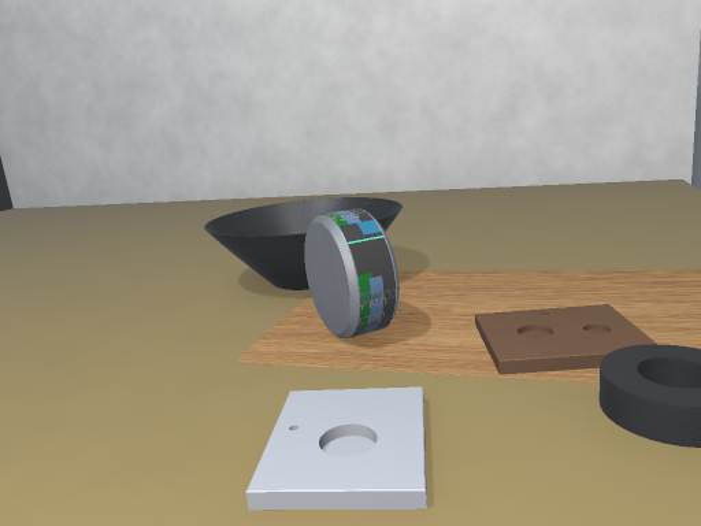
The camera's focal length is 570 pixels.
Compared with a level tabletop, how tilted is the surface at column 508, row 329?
0°

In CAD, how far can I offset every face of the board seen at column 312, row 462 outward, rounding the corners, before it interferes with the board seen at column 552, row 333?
2 inches

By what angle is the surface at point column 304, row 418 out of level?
0°

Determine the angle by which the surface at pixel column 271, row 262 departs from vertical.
41°

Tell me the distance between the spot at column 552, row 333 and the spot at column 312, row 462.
7 inches

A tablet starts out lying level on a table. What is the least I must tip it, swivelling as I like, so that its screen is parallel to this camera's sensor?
75°

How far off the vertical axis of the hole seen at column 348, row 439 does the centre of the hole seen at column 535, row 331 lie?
6 inches

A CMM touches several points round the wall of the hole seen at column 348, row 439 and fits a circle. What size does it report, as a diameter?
1 inch

